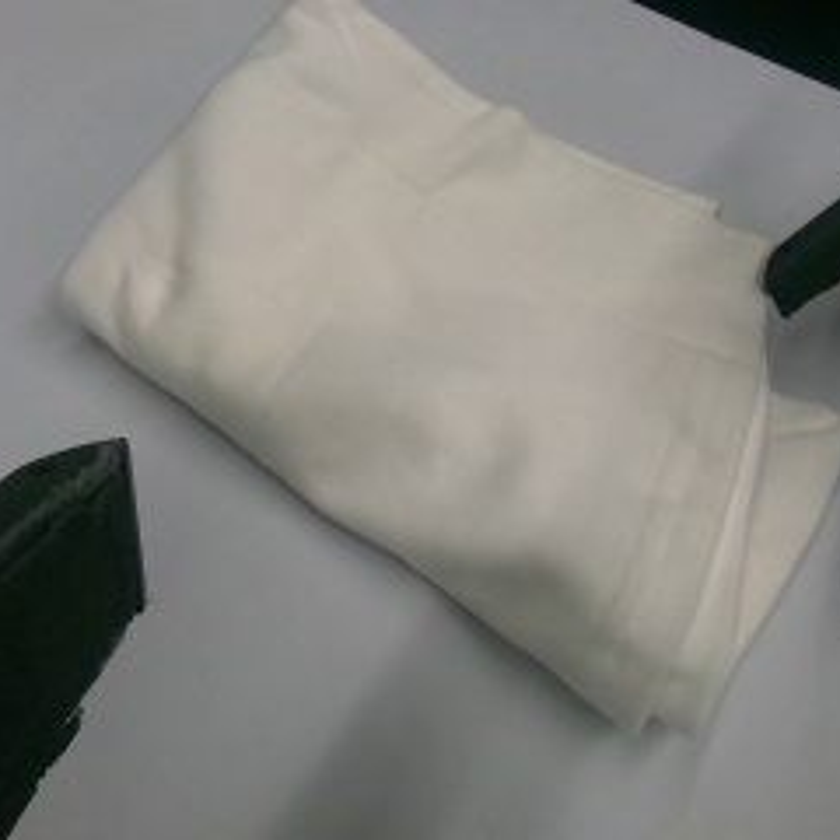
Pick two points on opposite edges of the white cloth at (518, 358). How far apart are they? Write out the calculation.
True size ≈ 19.9 cm
Opposite edges: (186, 120), (797, 559)
Apparent size = √((797 − 186)² + (559 − 120)²) = 752 px
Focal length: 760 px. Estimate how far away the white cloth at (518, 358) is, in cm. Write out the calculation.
Distance from the camera = focal length × true size ÷ apparent size = 760 × 19.9 ÷ 752 = 20.1 cm
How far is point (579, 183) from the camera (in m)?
0.231
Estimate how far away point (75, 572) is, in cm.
7.3
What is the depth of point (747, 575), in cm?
18.6
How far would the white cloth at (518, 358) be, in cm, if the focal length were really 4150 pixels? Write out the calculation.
Distance from the camera = focal length × true size ÷ apparent size = 4150 × 19.9 ÷ 752 = 109.8 cm
